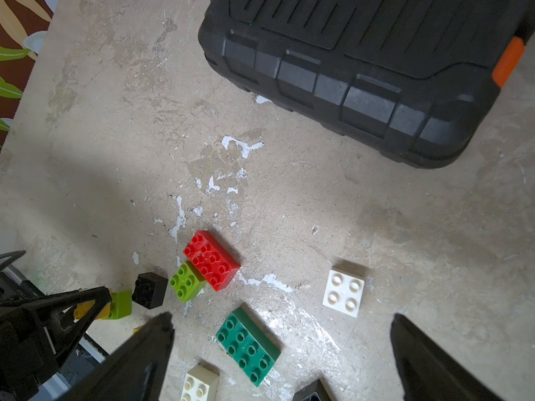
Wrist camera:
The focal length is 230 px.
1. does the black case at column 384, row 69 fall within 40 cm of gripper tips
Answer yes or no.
yes
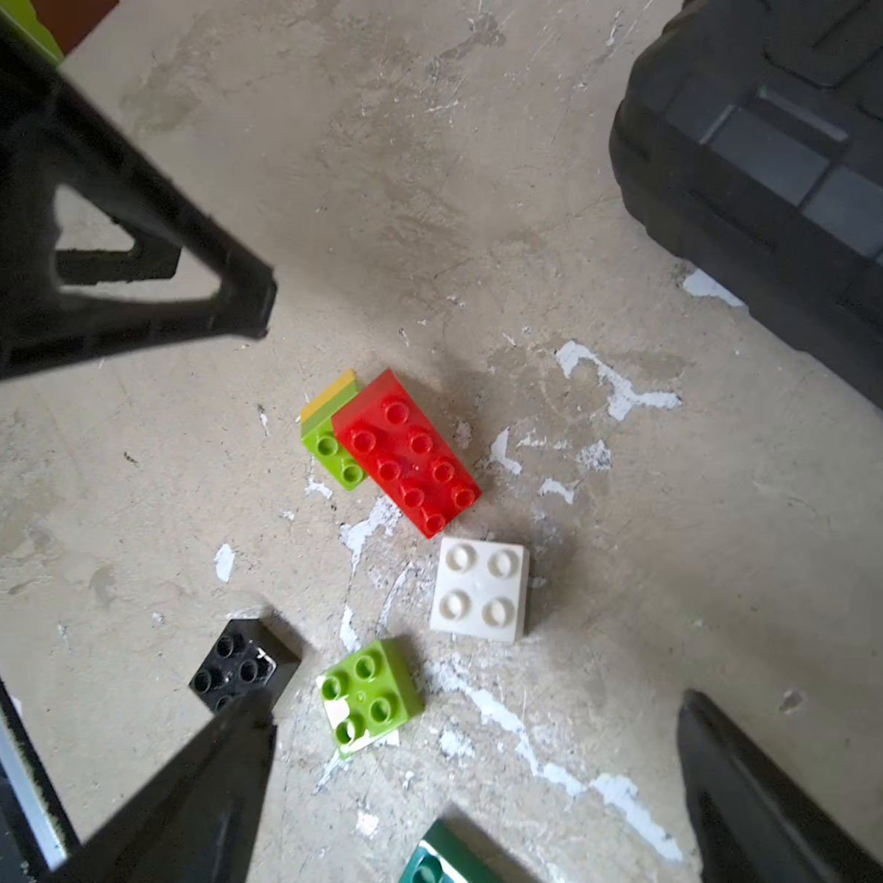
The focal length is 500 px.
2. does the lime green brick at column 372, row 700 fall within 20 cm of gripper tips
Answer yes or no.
yes
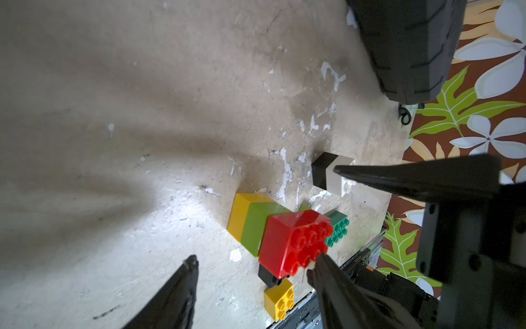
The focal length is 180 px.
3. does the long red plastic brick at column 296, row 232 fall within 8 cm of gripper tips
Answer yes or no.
yes
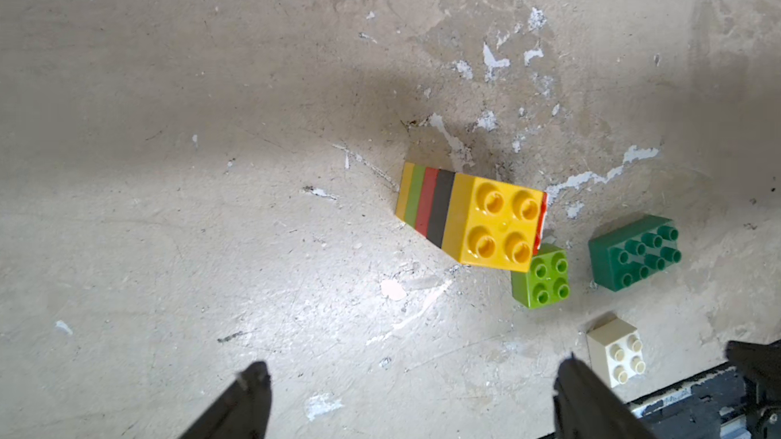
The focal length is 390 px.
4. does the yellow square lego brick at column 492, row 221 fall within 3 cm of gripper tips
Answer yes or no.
no
